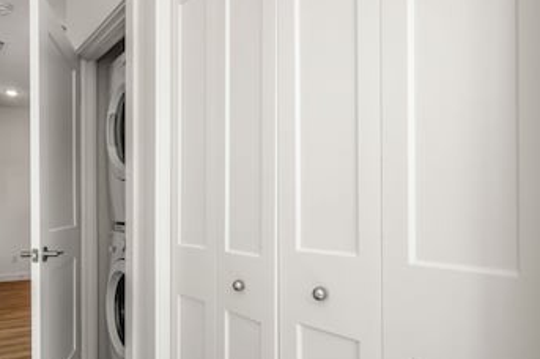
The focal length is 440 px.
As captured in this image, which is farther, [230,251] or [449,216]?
[230,251]

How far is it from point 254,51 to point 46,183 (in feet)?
3.77

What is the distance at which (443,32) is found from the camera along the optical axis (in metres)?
0.92

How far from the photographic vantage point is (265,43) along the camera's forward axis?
1317 mm

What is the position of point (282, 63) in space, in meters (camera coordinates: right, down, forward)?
(0.02, -0.32, 1.26)

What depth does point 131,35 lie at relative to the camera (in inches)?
74.3

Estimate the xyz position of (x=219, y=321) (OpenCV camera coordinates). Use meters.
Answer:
(-0.18, 0.49, 1.47)

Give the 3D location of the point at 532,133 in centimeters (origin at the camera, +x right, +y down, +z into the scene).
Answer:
(42, -7, 81)

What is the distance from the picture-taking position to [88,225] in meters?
2.66

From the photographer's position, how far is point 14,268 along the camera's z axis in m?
6.47

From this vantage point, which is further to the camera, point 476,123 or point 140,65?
point 140,65

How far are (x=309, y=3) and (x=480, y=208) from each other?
26.6 inches

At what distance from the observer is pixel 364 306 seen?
102cm

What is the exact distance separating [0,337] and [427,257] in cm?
394

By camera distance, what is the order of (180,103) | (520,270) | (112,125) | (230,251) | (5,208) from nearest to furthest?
(520,270), (230,251), (180,103), (112,125), (5,208)

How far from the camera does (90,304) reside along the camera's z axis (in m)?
2.66

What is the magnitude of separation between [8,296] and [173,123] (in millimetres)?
4867

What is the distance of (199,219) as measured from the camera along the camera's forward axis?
160cm

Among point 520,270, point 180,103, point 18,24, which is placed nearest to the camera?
point 520,270

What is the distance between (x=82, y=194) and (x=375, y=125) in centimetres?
213

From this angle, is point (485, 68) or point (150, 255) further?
point (150, 255)

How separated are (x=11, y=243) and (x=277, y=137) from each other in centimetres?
673

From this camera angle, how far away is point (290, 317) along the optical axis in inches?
47.6
